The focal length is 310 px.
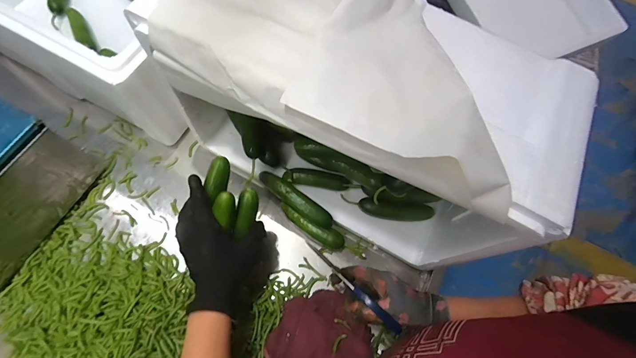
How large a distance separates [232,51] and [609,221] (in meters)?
1.755

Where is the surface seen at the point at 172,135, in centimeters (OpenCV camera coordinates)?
(-25.3, -7.6, 53.5)

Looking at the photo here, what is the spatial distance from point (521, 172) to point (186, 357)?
1.250 ft

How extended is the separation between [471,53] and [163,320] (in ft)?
1.754

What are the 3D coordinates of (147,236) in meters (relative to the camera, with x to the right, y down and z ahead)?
(-0.285, 0.096, 0.511)

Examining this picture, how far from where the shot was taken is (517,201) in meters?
0.253

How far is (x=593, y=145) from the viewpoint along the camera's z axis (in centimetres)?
154.9

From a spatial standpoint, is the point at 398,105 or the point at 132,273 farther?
the point at 132,273

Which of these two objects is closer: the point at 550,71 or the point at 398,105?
the point at 398,105

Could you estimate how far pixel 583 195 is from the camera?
1.420 m

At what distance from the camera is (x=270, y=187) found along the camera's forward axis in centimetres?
51.1

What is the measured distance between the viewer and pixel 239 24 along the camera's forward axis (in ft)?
0.972

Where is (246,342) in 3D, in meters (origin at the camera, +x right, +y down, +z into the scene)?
(-0.103, 0.237, 0.444)

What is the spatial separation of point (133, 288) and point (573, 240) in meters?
1.492

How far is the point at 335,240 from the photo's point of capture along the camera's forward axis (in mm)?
500

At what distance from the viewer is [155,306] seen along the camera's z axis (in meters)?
0.450

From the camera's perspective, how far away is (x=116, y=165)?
0.545 meters

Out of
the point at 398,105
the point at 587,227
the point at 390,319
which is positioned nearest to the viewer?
the point at 398,105

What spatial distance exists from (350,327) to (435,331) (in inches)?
6.54

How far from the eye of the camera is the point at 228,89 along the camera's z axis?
295 millimetres

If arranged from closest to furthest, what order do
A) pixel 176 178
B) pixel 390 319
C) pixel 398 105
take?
pixel 398 105 → pixel 390 319 → pixel 176 178

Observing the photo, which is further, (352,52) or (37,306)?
(37,306)

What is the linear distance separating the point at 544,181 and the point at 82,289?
610 millimetres
